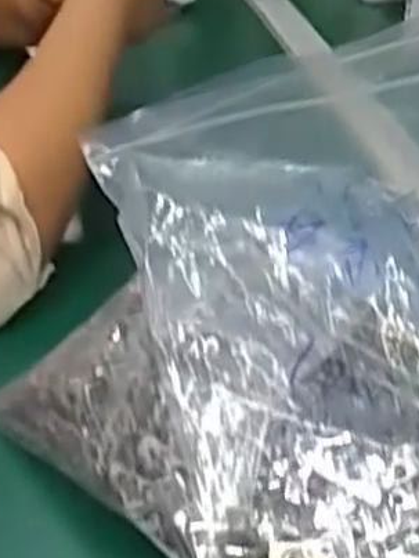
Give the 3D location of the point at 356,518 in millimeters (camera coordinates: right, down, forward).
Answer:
(55, 90, 334)

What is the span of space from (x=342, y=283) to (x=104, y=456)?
12.7 centimetres

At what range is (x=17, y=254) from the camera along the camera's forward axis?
488mm

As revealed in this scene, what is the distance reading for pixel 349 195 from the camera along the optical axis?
1.447 ft

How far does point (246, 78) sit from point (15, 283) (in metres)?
0.17

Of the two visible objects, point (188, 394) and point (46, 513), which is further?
point (46, 513)

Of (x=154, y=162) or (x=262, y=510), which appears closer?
(x=262, y=510)

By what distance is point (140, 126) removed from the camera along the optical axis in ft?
1.66

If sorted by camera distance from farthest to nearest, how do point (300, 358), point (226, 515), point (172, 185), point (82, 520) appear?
point (172, 185)
point (82, 520)
point (300, 358)
point (226, 515)

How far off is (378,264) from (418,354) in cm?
4.5

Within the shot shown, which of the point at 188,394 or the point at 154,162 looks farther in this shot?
the point at 154,162

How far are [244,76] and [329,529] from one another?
0.27 m

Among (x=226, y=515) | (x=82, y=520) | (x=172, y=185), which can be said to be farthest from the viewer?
(x=172, y=185)

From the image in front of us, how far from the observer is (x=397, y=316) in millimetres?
387

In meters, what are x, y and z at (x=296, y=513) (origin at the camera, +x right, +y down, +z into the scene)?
(0.033, 0.088, 0.333)

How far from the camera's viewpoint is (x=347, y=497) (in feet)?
1.12

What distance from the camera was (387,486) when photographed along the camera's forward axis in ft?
1.14

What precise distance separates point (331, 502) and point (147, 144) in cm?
24.6

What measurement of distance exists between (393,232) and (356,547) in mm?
156

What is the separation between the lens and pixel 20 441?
0.43 m

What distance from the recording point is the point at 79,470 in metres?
0.40

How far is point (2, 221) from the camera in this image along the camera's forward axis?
18.75 inches

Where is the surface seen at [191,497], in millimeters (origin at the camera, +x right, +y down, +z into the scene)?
(-7, 85, 347)
